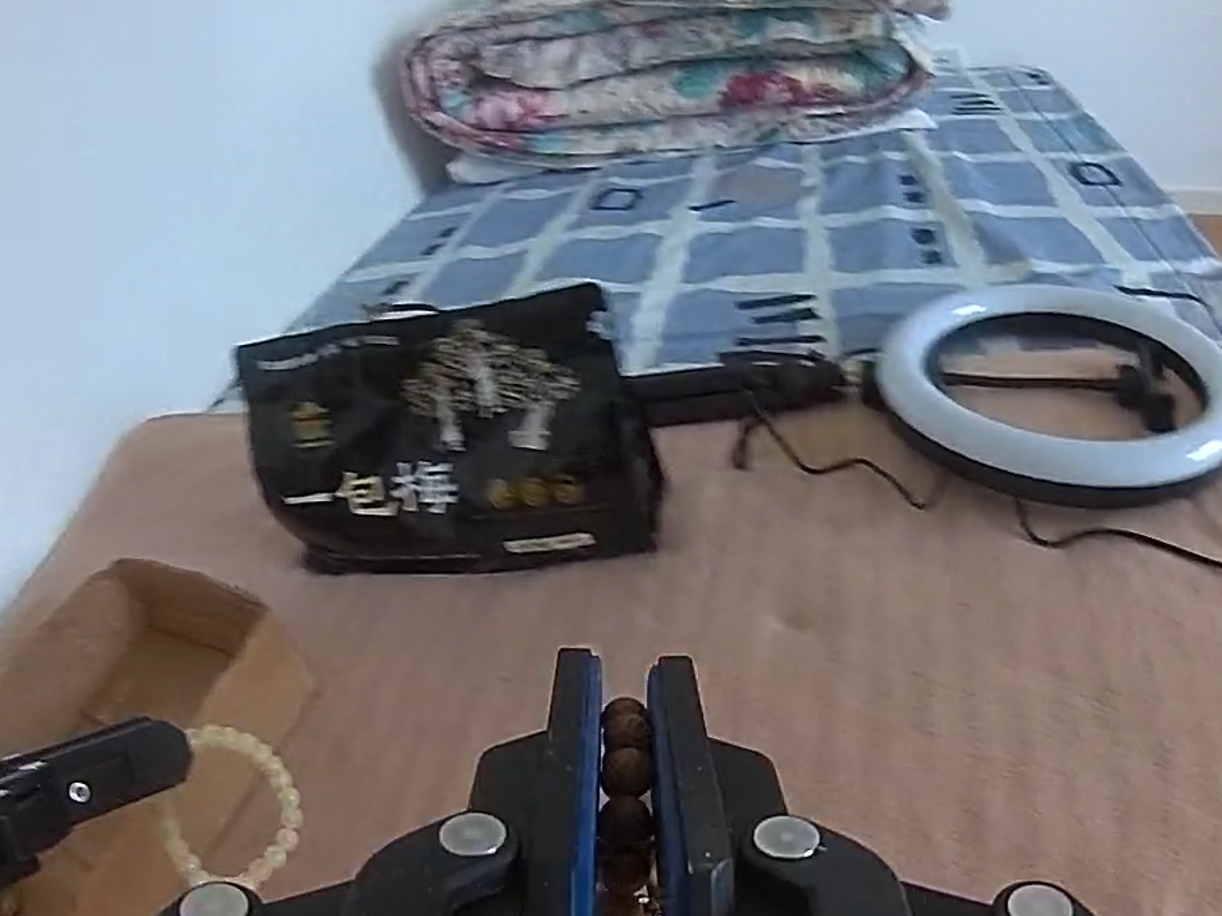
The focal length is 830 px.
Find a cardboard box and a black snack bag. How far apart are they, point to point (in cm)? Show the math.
Cardboard box: pixel (170, 643), depth ≈ 46.6 cm
Black snack bag: pixel (477, 437), depth ≈ 44.9 cm
Gap in the image plane ≈ 24.4 cm
Depth gap = 46.6 - 44.9 = 1.7 cm
Total distance = sqrt(gap in the image plane^2 + depth gap^2) = sqrt(24.4^2 + 1.7^2) = 24.5 cm
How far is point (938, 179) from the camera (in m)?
0.844
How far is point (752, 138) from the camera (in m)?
1.054
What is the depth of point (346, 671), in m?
0.432
